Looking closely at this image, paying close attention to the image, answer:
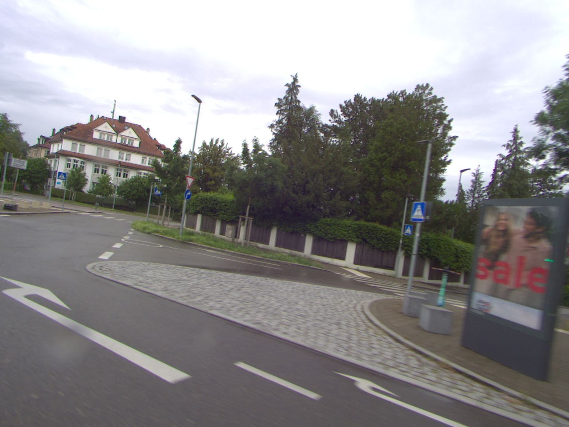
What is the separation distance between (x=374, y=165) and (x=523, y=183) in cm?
2703

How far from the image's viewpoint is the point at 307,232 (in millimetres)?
22963

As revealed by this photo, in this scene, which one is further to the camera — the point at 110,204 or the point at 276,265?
the point at 110,204

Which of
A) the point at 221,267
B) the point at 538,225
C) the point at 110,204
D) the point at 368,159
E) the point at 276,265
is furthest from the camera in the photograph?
the point at 110,204

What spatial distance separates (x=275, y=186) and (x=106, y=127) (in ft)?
196

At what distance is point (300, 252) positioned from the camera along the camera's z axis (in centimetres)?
2362

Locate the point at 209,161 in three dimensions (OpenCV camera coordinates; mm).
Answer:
(-7502, -4957, 35074)

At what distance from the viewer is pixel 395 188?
2244 centimetres

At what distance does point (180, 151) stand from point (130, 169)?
48.3 meters

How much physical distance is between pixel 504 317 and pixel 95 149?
7303 centimetres

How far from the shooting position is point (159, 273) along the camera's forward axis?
9.04 m

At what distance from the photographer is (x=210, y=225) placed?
95.8ft

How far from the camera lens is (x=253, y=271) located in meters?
13.0

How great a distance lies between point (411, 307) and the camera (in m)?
8.37

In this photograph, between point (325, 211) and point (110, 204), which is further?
point (110, 204)

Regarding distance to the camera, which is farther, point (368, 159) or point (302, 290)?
point (368, 159)

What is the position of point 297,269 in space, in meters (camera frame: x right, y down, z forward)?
(0.64, 2.59, 16.92)

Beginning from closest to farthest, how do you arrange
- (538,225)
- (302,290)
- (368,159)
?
(538,225), (302,290), (368,159)

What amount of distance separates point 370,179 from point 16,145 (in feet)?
256

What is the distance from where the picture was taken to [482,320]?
19.3 ft

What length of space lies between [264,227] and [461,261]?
14.5m

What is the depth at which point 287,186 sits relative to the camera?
23600 millimetres

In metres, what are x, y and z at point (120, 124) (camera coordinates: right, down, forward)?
(-34.34, -17.81, 72.91)
